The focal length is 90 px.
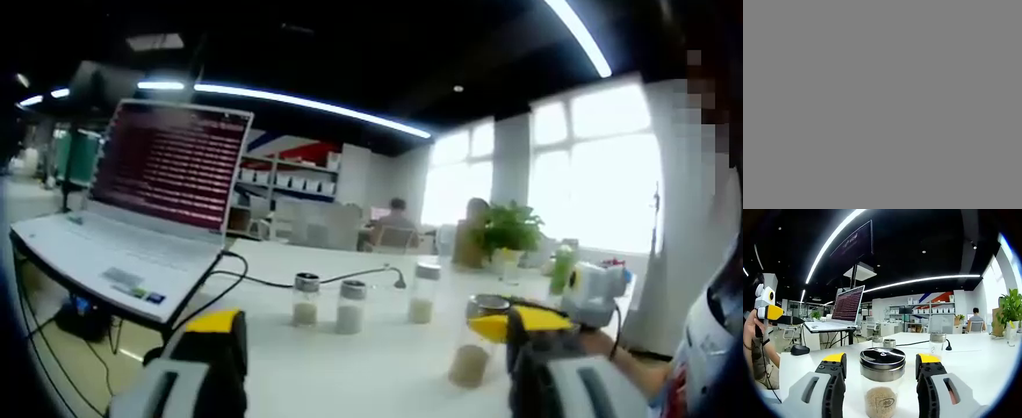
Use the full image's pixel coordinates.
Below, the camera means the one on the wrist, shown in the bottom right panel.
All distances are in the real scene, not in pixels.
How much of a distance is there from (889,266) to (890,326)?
229.7 cm

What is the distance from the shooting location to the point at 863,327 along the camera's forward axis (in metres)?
4.07

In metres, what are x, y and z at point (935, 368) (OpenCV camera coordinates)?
(0.050, 0.052, 0.062)

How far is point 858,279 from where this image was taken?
3.60m

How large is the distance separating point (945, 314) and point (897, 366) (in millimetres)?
5069

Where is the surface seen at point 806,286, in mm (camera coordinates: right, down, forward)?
(-3969, -1416, 3440)

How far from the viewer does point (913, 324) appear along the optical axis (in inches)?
201.89

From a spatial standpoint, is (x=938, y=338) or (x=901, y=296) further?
(x=901, y=296)

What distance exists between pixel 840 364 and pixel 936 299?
5.45 metres

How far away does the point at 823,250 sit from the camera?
1548mm

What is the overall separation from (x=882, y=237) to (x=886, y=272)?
1.75 m

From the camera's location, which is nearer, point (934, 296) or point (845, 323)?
point (845, 323)

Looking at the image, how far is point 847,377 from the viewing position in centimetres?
19.3

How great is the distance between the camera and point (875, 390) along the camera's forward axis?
0.259ft

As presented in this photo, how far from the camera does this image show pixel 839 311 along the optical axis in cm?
63.3

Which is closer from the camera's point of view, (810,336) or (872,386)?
(872,386)

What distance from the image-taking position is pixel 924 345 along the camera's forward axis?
52.9 cm
